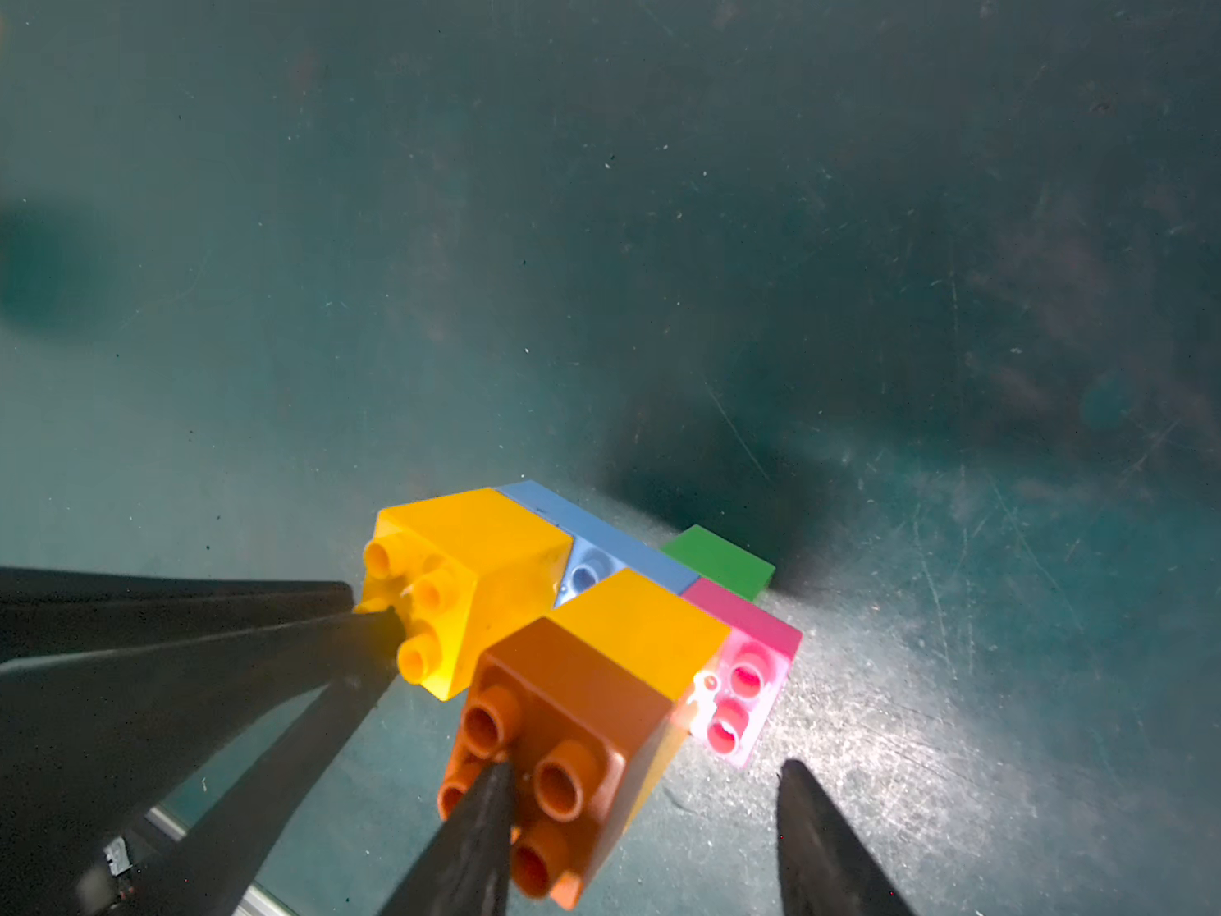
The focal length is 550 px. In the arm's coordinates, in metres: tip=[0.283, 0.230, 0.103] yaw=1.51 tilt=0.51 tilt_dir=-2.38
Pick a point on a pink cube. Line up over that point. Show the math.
Pink cube: at (742, 682)
Going straight down, the gripper lands at: (631, 800)
Offset right in the image ≈ 0.012 m
Offset up in the image ≈ 0.008 m
Image right, in the arm's axes = (cos(yaw), sin(yaw)) = (cos(1.51), sin(1.51)) = (0.061, 0.998)
Image up, in the arm's axes = (-sin(yaw), cos(yaw)) = (-0.998, 0.061)
Move = offset right × image right + offset up × image up = 0.012 × (0.061, 0.998) + 0.008 × (-0.998, 0.061) = (-0.007, 0.012) m
New position = tip + move = (0.283, 0.230) + (-0.007, 0.012) = (0.276, 0.242) m
Length of the move = √((-0.007)² + 0.012²) = 0.014 m
Lined up already (within 0.02 m)? 0.014 < 0.02, so yes
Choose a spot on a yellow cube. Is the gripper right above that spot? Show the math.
Yellow cube: at (463, 556)
Going straight down, the gripper lands at: (631, 800)
Offset right in the image ≈ -0.042 m
Offset up in the image ≈ 0.035 m
Image right, in the arm's axes = (cos(yaw), sin(yaw)) = (cos(1.51), sin(1.51)) = (0.061, 0.998)
Image up, in the arm's axes = (-sin(yaw), cos(yaw)) = (-0.998, 0.061)
Move = offset right × image right + offset up × image up = -0.042 × (0.061, 0.998) + 0.035 × (-0.998, 0.061) = (-0.037, -0.040) m
New position = tip + move = (0.283, 0.230) + (-0.037, -0.040) = (0.246, 0.190) m
Length of the move = √((-0.037)² + (-0.040)²) = 0.054 m
Lined up (within 0.02 m)? 0.054 ≥ 0.02, so no
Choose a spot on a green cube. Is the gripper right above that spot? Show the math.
Green cube: at (697, 548)
Going straight down, the gripper lands at: (631, 800)
Offset right in the image ≈ -0.010 m, after correcting for the viewing angle (in raw pixels, the point is right of the landing spot)
Offset up in the image ≈ 0.025 m
Image right, in the arm's axes = (cos(yaw), sin(yaw)) = (cos(1.51), sin(1.51)) = (0.061, 0.998)
Image up, in the arm's axes = (-sin(yaw), cos(yaw)) = (-0.998, 0.061)
Move = offset right × image right + offset up × image up = -0.010 × (0.061, 0.998) + 0.025 × (-0.998, 0.061) = (-0.026, -0.008) m
New position = tip + move = (0.283, 0.230) + (-0.026, -0.008) = (0.257, 0.222) m
Length of the move = √((-0.026)² + (-0.008)²) = 0.027 m
Lined up (within 0.02 m)? 0.027 ≥ 0.02, so no
